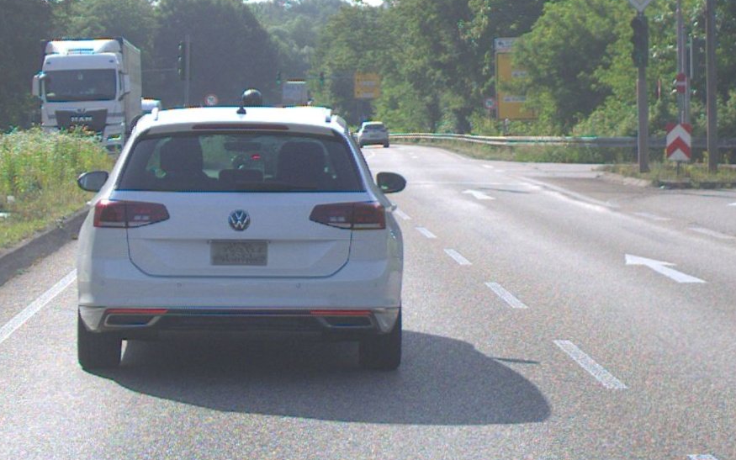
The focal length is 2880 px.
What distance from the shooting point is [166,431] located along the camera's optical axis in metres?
13.3

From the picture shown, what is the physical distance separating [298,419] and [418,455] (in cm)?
160

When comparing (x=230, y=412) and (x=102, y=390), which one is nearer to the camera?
(x=230, y=412)

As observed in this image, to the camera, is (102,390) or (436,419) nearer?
(436,419)

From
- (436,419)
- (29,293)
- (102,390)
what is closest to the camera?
(436,419)

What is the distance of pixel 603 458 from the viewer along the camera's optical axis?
41.0 feet

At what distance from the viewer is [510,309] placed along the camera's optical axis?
21274mm

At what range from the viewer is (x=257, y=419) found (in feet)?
45.8

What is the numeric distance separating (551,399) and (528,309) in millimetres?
6360

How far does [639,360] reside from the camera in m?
17.4

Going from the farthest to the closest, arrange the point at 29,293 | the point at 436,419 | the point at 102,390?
1. the point at 29,293
2. the point at 102,390
3. the point at 436,419

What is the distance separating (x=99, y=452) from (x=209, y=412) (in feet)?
5.39

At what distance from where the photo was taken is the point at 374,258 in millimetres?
14487

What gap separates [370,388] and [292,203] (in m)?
1.49

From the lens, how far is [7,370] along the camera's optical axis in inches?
637

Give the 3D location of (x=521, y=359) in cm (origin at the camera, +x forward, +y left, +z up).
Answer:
(1735, -92, -77)

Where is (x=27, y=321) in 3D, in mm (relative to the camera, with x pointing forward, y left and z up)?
(19692, 2330, -625)

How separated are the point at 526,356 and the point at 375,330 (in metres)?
3.15

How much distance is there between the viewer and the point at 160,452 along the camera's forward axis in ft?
41.4

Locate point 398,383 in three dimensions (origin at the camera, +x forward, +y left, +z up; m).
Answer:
(15.18, -0.16, -0.80)

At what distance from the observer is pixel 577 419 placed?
14.1 meters

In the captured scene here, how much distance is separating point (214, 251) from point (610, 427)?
7.24ft
